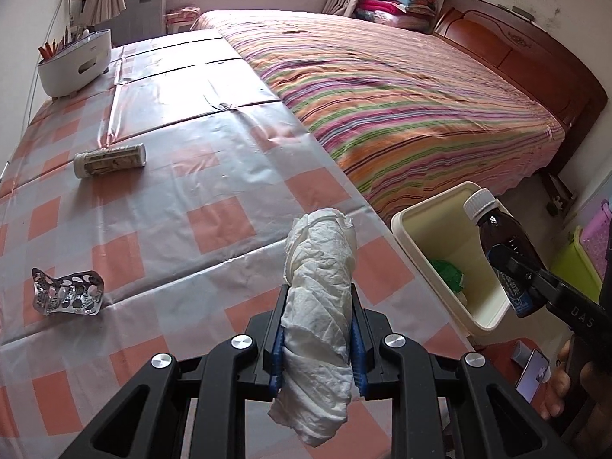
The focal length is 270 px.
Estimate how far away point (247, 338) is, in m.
0.077
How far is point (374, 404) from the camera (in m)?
0.168
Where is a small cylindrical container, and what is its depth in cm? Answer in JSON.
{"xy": [110, 160], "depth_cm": 23.8}
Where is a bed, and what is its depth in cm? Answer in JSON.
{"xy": [405, 94], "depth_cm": 51.4}
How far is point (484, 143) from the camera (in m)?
0.555
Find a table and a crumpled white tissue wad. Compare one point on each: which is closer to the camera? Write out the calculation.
Table: pixel (213, 172), depth: about 28.5 cm
Crumpled white tissue wad: pixel (318, 315), depth: about 8.5 cm
Compare the depths: 8.5 < 28.5
Answer: crumpled white tissue wad
